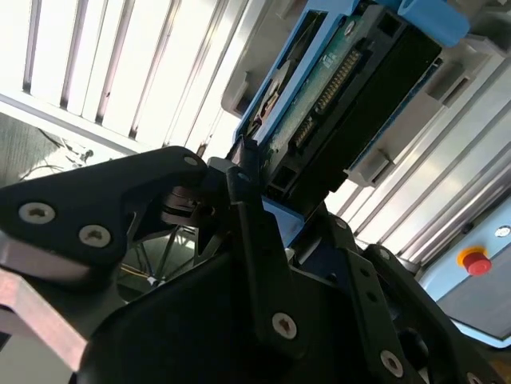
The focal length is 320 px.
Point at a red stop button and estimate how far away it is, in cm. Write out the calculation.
Position in the image: (477, 259)
Opposite edges: (468, 247), (479, 275)
Size in pixels = √((479 - 468)² + (275 - 247)²) = 30 px
Real size ≈ 3.7 cm
Depth = focal length × real size / size in pixels = 320 × 3.7 / 30 = 39.5 cm
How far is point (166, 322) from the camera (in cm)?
6.1
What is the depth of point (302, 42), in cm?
16.9
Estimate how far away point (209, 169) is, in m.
0.116
